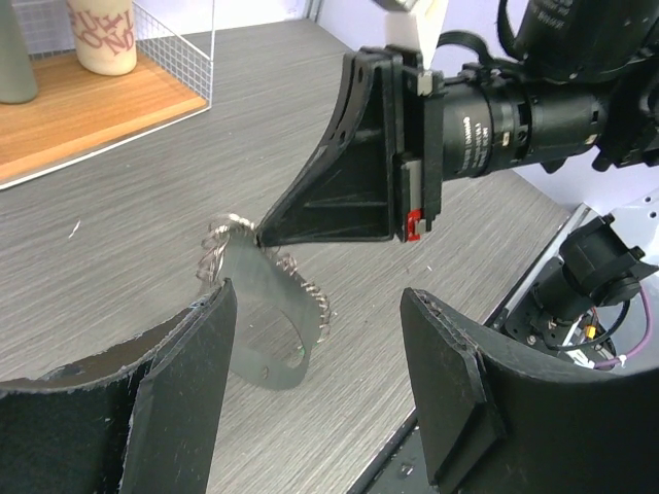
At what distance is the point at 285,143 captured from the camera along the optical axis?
1.999 feet

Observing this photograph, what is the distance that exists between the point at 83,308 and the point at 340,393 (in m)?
0.256

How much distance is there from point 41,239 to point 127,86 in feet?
0.895

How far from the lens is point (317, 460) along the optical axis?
0.351 metres

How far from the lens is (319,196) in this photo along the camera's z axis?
0.230m

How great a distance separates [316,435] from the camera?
0.363 m

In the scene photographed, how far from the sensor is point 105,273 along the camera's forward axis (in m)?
0.401

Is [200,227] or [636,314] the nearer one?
[200,227]

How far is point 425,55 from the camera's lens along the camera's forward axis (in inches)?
7.57

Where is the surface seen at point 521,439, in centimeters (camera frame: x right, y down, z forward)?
(3.0, 3.0, 6.3)

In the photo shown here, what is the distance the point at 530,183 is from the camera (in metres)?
0.786

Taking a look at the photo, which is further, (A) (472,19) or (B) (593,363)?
(A) (472,19)

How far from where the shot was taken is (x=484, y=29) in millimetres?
717

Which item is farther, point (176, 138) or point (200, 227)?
point (176, 138)

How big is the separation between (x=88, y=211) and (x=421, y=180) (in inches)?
15.21

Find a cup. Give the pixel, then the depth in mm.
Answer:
(103, 31), 522 mm

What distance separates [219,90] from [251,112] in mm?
70

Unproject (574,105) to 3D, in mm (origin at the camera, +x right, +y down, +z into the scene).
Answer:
(132, -78, 217)
